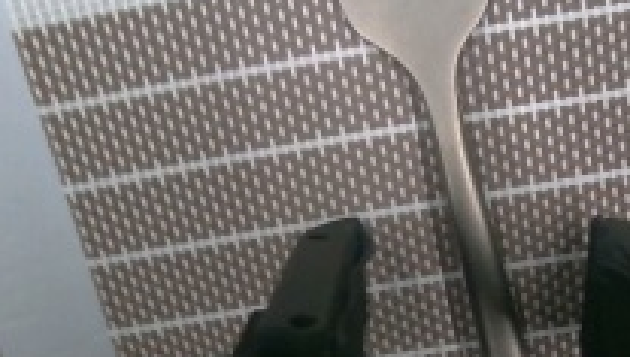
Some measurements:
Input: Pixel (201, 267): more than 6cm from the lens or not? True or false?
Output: True
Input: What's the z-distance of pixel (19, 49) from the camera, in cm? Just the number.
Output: 10.9
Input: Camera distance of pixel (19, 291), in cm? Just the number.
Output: 11.8
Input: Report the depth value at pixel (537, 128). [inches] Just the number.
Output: 4.0
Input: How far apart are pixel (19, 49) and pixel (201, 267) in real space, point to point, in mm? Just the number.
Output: 43
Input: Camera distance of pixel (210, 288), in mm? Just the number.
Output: 114
